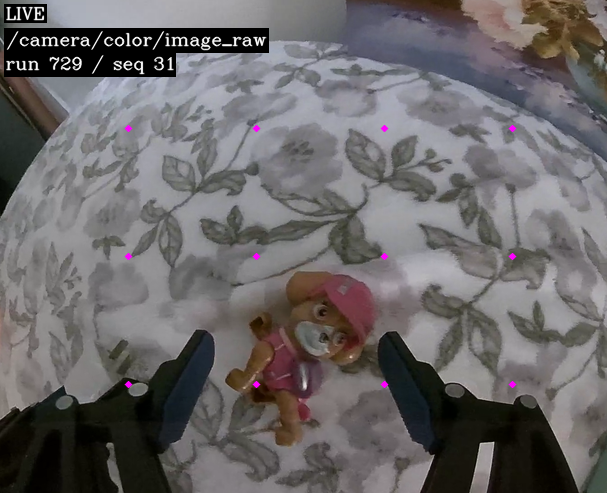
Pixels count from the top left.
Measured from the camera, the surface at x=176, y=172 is 21 centimetres away.
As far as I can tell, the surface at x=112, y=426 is 5 centimetres from the camera.
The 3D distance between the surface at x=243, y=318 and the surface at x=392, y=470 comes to 12 centimetres.
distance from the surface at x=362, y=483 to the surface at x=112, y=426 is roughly 12 centimetres
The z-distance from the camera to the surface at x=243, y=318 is 14 centimetres.
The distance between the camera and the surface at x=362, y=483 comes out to 10 centimetres.
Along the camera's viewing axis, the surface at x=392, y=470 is 10 centimetres out.
